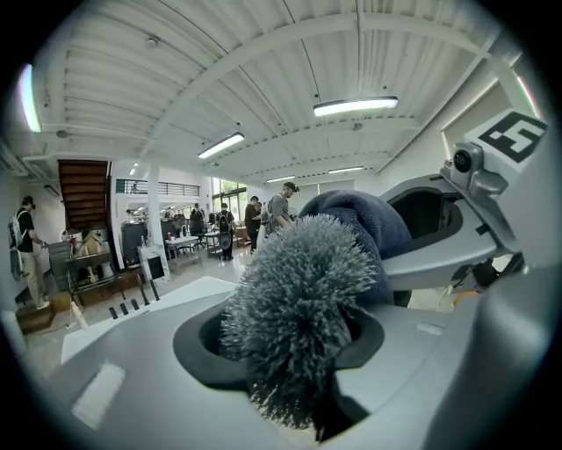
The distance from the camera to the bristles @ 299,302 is 5 cm.
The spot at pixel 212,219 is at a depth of 436 cm.
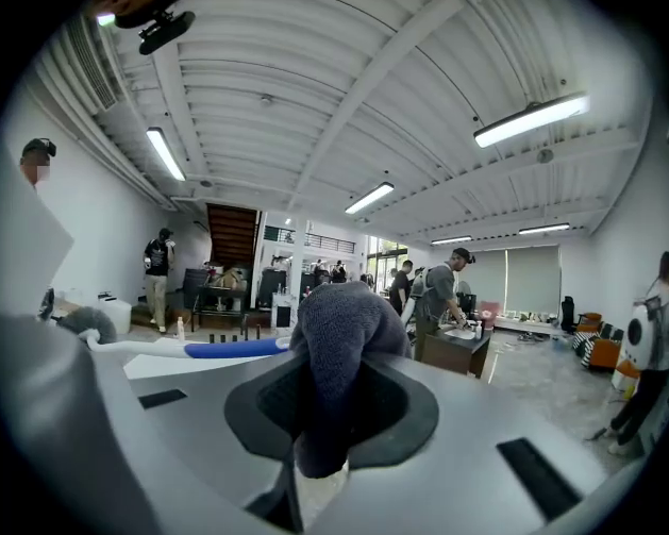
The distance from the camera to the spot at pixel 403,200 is 284 cm.
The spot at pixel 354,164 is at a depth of 212 cm.
